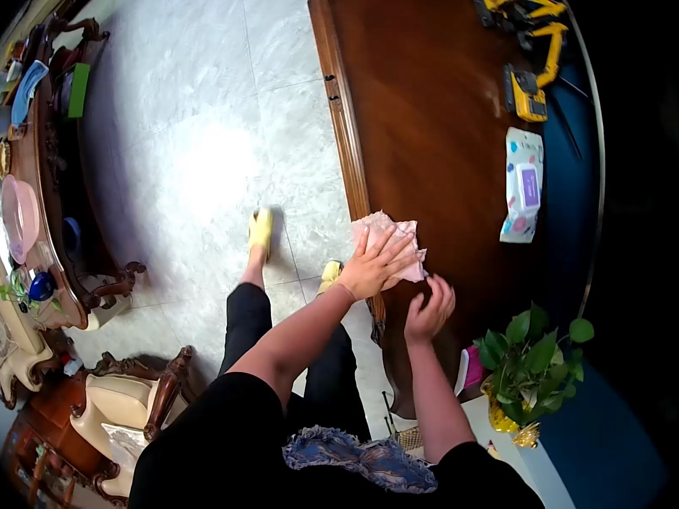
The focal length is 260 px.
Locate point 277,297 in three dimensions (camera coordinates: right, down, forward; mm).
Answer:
(-274, 189, 1121)

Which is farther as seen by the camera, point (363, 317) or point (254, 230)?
point (363, 317)

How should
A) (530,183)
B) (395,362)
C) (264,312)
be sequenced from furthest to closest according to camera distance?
1. (264,312)
2. (395,362)
3. (530,183)

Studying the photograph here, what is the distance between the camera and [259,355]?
1.060ft

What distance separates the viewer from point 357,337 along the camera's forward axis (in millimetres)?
1267

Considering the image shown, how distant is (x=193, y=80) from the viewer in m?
0.754

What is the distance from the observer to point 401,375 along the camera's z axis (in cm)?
64.1

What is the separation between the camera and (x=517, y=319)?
436 millimetres

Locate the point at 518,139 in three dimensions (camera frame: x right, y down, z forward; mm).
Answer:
(398, -255, 438)

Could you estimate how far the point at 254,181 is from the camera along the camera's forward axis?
956 mm

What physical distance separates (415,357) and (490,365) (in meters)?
0.163

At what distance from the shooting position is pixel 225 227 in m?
0.996

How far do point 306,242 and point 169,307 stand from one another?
0.801m

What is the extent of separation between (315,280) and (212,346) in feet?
2.175

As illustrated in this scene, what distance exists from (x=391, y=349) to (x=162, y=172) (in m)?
1.090

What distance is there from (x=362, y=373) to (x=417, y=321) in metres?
0.999

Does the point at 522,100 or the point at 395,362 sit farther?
the point at 395,362

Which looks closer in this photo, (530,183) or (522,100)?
(522,100)

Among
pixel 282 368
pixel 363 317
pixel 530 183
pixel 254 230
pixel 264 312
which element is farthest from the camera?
pixel 363 317

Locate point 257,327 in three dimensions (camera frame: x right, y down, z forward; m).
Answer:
(-0.212, 0.189, 0.638)

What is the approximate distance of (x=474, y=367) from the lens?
630mm

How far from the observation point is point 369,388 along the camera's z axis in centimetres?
136.5

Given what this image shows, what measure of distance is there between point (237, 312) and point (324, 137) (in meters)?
0.690
